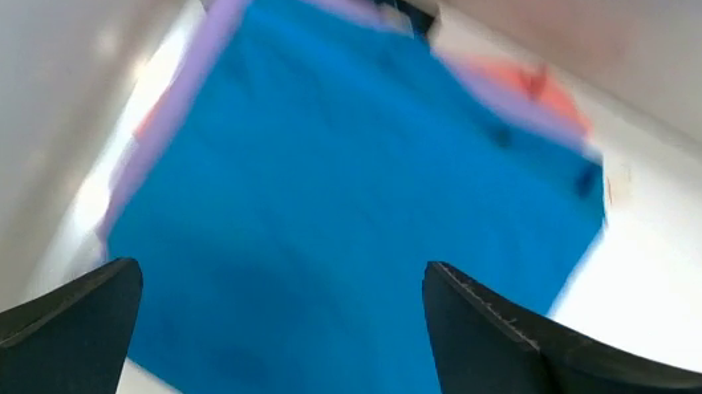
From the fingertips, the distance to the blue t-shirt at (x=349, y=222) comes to 17.7 centimeters.
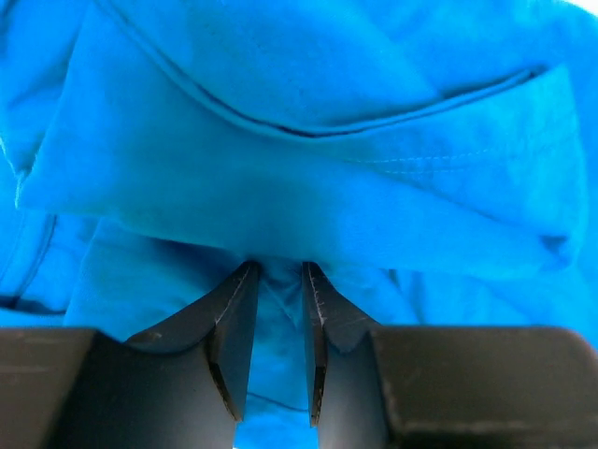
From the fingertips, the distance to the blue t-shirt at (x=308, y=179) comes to 4.3 centimeters.
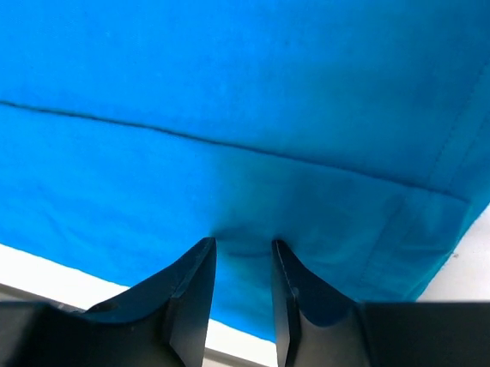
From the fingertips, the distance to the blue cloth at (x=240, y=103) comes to 6.4 centimeters.
